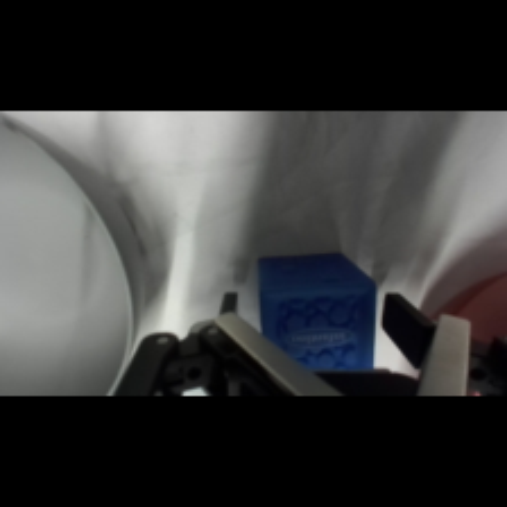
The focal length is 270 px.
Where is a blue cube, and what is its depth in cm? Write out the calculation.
Pixel: (320, 311)
Edge pixels: (261, 312), (374, 312)
Size in pixels = 374 - 261 = 113 px
Physical size ≈ 5.5 cm
Distance = focal length · physical size / size in pixels = 270 · 5.5 / 113 = 13.1 cm
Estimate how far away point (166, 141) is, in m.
0.15
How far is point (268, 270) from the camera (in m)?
0.15
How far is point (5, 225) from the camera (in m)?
0.17
